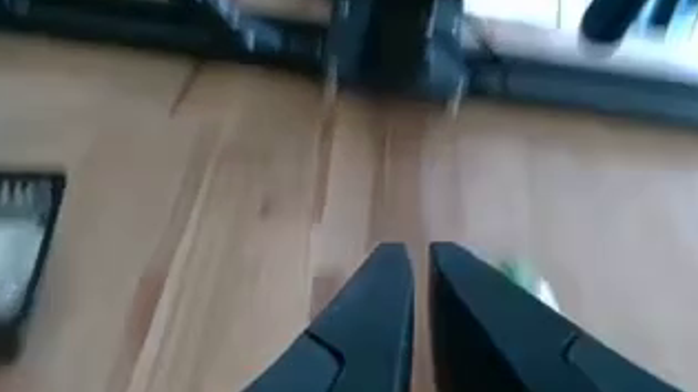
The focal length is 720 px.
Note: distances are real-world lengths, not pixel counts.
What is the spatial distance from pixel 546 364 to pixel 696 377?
1.374 ft

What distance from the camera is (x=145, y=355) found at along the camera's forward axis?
39.5cm

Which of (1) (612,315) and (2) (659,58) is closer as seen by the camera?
(1) (612,315)

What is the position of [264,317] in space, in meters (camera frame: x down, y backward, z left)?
(0.070, -0.425, 0.049)

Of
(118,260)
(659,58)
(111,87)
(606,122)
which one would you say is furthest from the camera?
(659,58)

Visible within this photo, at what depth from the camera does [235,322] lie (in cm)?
42.0

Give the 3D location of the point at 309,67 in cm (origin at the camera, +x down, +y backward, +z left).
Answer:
(-11.2, -61.5, 3.4)

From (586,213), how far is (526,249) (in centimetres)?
6.8

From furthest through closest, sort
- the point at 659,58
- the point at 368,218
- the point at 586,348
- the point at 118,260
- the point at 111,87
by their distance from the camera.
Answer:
the point at 659,58 > the point at 111,87 > the point at 368,218 > the point at 118,260 > the point at 586,348

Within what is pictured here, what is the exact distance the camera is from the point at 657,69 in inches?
26.57

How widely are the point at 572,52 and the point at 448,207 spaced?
268 mm

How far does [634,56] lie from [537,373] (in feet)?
2.286

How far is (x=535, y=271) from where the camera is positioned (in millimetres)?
481

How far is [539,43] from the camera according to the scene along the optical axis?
2.265 feet

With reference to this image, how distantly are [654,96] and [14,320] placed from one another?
551 mm

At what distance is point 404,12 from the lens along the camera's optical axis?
0.589 m

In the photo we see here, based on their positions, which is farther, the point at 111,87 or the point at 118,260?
the point at 111,87

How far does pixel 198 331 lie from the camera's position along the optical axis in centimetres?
41.2

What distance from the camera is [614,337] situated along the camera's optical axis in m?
0.446

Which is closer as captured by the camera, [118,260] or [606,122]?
[118,260]

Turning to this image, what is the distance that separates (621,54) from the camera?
27.30 inches

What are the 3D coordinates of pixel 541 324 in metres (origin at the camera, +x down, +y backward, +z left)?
(0.014, -0.077, -0.021)

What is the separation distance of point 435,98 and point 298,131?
0.428ft
